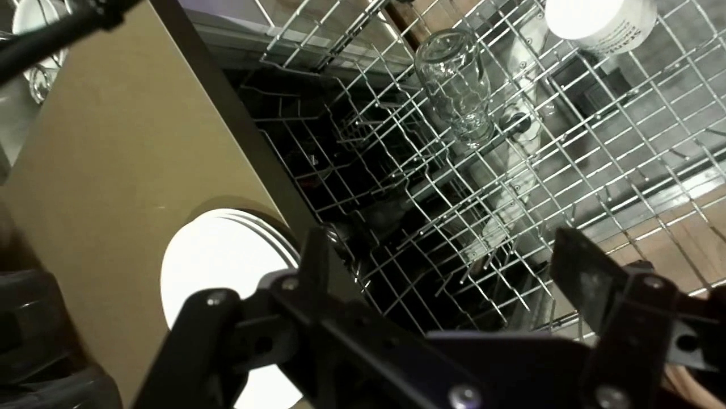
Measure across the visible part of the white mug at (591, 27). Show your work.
Physical size ≈ 12.3 cm
Opposite edges: (548, 27), (654, 27)
Size in pixels = 654 - 548 = 106 px
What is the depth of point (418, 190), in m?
0.643
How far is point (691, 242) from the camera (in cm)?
51.8
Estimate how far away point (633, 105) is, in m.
0.517
